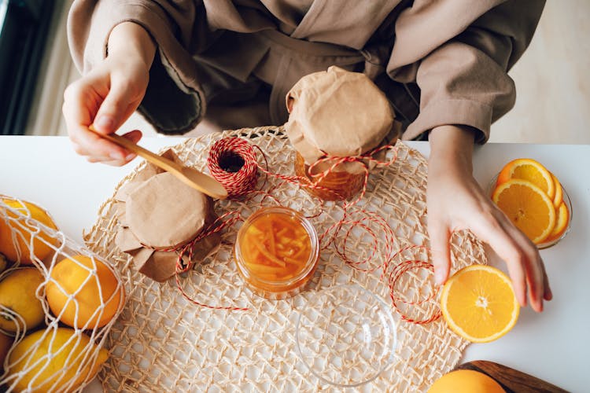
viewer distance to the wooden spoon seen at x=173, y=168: 514 millimeters
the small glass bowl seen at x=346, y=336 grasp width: 103 millimeters
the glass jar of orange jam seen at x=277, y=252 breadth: 83 millimeters
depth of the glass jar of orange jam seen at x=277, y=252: 555 millimeters
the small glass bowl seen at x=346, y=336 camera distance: 564 millimeters
